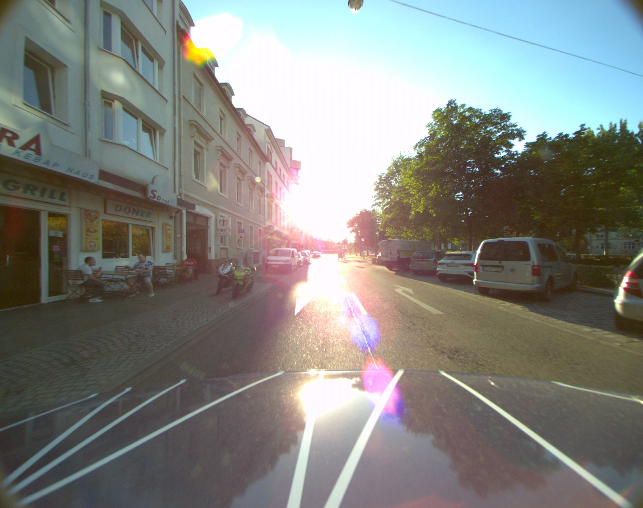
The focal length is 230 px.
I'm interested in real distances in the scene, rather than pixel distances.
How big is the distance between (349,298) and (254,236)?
1600 cm

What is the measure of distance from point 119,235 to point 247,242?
1111 centimetres

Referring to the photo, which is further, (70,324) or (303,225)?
(303,225)

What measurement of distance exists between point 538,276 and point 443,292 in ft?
10.3

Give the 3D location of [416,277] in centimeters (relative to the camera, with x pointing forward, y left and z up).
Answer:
(1371, -561, -141)

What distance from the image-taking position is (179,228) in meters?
11.1

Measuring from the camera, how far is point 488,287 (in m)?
6.91

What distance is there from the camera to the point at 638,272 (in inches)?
150

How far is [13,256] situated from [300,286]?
33.0 ft

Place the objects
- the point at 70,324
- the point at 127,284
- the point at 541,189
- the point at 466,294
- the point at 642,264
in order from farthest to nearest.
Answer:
the point at 541,189 > the point at 466,294 > the point at 127,284 > the point at 70,324 > the point at 642,264

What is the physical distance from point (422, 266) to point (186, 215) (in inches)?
518

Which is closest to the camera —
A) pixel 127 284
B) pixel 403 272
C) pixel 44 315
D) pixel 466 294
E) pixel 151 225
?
pixel 44 315

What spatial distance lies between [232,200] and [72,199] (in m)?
11.1

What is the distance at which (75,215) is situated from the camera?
21.6ft

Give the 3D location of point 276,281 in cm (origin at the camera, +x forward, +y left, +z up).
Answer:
(1282, 247, -154)

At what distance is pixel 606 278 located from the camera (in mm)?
8104

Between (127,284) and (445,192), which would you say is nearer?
(127,284)

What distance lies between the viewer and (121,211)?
7.99 meters

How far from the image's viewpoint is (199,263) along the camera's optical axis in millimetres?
14063

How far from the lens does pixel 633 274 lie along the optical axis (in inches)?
155

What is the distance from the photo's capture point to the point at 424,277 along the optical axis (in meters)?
13.6

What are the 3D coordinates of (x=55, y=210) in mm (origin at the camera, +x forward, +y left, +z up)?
(6138, 6991, 1132)

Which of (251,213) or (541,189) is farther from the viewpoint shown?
(251,213)
